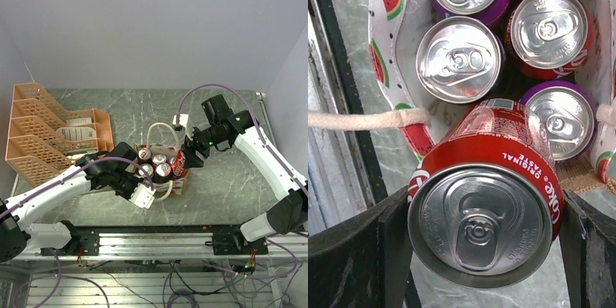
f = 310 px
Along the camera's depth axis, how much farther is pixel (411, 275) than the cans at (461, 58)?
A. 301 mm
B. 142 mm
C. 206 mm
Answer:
C.
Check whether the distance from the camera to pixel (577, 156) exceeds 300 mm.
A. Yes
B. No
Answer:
B.
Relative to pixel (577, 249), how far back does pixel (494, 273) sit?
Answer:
21 mm
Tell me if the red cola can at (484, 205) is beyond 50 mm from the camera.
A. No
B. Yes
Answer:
B.
